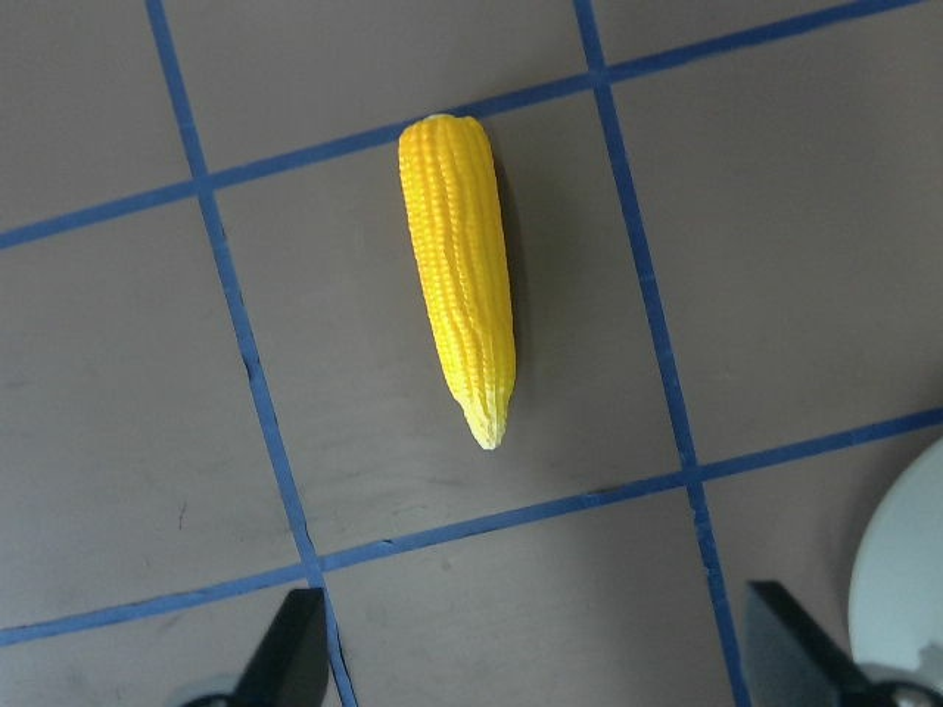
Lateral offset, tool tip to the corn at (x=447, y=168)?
1.1 inches to the left.

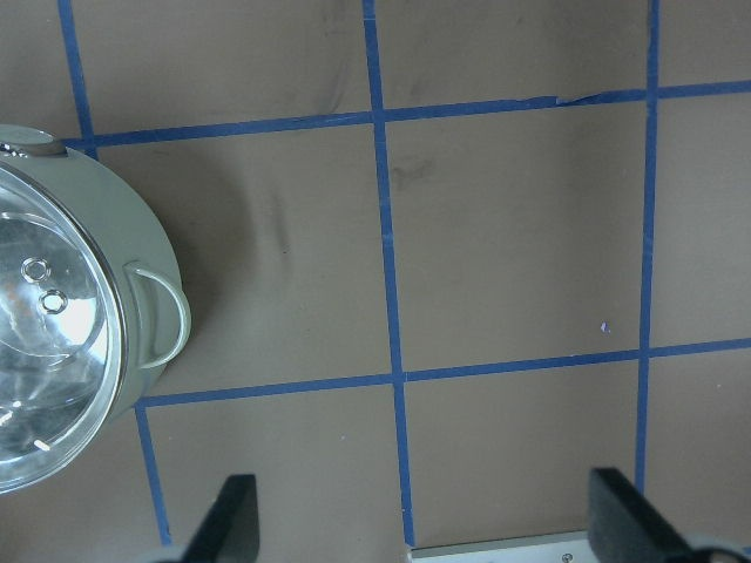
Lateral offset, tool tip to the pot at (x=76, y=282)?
9.8 inches to the left.

